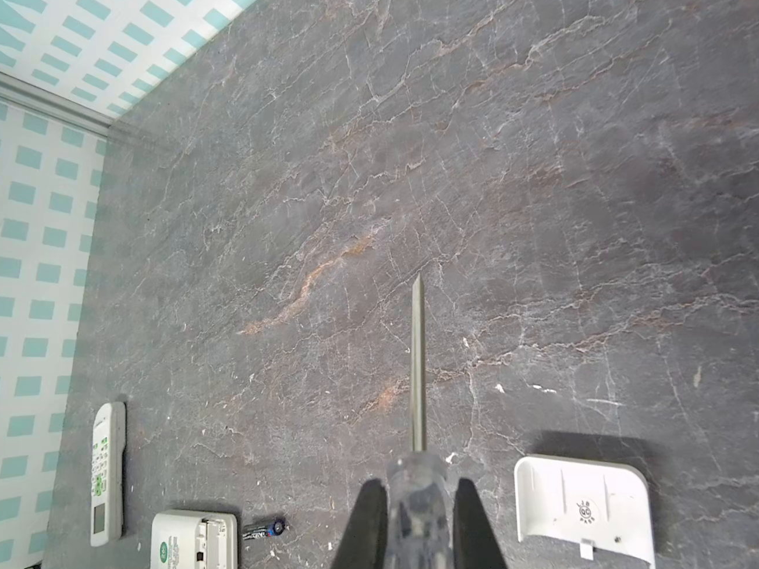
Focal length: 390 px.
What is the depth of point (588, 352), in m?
0.182
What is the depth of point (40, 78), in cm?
64.6
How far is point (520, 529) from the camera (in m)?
0.178
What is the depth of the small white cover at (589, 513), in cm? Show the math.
Real size ~ 5.4 cm
Opposite edges: (516, 504), (650, 521)
Size in pixels = sqrt((650 - 516)**2 + (521 - 504)**2) = 135 px
Depth = focal length * real size / size in pixels = 390 * 5.4 / 135 = 15.6 cm
